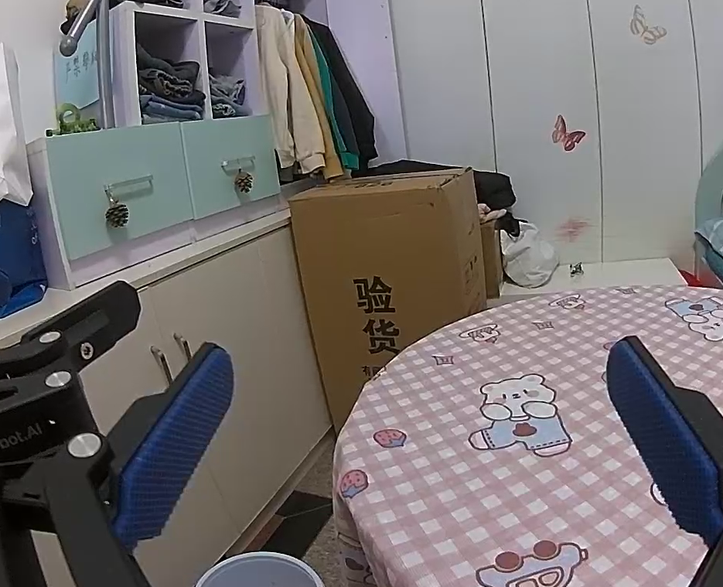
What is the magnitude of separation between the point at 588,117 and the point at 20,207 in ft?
5.60

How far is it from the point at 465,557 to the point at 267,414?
1.01 m

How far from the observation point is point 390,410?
46.4 cm

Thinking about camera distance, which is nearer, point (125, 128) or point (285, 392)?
point (125, 128)

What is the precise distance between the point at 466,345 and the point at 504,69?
4.424 feet

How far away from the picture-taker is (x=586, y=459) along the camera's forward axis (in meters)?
0.33

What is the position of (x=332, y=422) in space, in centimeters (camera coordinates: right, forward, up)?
(-10.1, 151.9, -42.2)

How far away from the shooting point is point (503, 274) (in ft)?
5.24

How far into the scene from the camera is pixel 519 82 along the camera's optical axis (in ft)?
5.01

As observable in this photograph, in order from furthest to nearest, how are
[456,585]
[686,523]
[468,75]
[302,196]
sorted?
[468,75] > [302,196] > [456,585] > [686,523]

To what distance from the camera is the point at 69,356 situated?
4.47 inches

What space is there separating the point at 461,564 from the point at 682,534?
0.15 metres

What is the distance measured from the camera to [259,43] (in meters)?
1.28

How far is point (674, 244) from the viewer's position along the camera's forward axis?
4.917 ft

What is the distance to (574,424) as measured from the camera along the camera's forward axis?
0.38 meters

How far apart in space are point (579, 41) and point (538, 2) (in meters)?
0.21

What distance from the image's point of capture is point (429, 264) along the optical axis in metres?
1.15

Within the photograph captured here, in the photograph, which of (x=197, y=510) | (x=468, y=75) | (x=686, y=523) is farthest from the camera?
(x=468, y=75)

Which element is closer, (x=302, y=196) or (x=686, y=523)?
(x=686, y=523)

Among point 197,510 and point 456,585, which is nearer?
point 456,585

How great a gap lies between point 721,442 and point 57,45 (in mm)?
1467

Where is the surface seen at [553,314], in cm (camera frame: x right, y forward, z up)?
(25.3, 60.3, -3.3)

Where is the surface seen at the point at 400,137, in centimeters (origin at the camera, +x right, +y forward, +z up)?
(14.3, 171.8, 58.3)
